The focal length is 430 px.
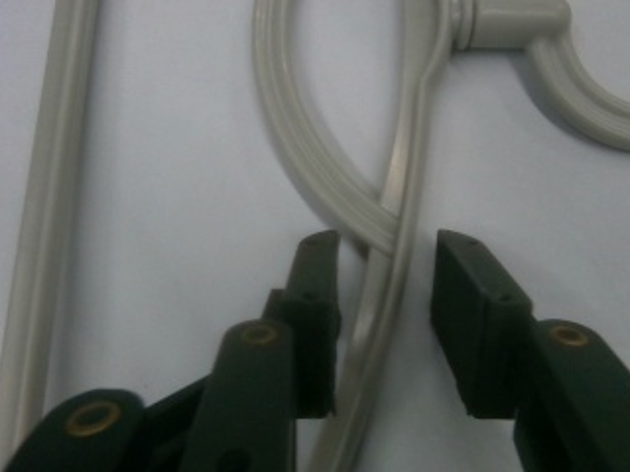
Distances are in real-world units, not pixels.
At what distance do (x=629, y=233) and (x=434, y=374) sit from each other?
61mm

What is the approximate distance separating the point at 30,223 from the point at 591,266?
146 millimetres

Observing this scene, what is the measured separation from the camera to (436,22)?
0.353 ft

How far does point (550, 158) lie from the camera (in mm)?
106

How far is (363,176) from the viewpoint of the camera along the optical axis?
0.365 feet

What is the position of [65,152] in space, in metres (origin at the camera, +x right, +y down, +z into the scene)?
(-0.068, -0.023, 0.121)

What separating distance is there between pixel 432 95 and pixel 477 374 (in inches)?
2.84

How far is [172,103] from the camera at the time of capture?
12.1cm

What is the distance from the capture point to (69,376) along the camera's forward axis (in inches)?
4.52

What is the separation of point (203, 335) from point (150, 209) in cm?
3.7

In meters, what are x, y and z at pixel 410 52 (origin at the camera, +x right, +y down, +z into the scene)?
(0.025, -0.048, 0.110)

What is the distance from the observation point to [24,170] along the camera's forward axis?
124mm

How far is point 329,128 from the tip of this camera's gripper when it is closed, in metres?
0.040

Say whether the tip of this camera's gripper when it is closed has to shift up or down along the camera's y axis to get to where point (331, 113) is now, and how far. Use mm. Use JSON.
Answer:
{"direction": "up", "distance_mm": 42}

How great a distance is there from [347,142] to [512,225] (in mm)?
48

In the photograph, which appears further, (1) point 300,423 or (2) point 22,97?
(2) point 22,97

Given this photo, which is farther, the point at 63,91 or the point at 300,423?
the point at 63,91

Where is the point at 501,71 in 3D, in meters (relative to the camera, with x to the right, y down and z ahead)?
(0.050, -0.044, 0.110)

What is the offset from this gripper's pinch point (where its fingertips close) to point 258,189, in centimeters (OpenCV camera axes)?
(-3.2, -2.1, 0.3)

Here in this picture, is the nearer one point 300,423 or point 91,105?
point 300,423

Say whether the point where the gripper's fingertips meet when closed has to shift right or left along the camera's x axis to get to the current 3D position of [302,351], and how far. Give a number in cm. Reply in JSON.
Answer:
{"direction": "left", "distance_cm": 2.0}

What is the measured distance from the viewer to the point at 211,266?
114mm

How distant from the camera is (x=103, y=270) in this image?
0.117 meters

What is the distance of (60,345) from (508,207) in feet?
0.400

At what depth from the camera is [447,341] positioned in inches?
3.24
